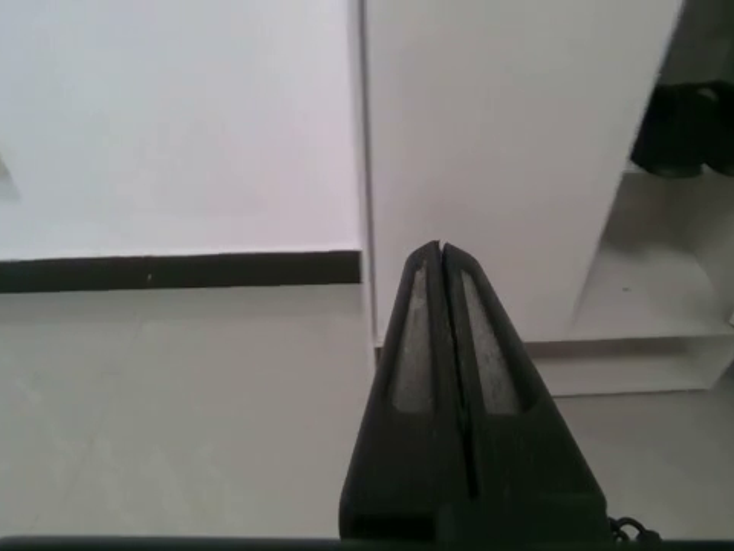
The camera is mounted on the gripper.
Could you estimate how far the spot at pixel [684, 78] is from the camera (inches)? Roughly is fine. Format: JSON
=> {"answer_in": 24}
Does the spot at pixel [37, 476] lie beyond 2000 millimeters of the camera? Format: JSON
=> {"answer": false}
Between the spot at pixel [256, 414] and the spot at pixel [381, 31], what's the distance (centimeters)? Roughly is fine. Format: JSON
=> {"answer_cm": 49}
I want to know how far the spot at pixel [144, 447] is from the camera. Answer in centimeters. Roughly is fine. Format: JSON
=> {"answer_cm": 63}
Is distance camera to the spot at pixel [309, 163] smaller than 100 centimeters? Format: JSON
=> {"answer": true}
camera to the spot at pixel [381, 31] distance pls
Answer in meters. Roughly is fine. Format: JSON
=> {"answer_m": 0.35}
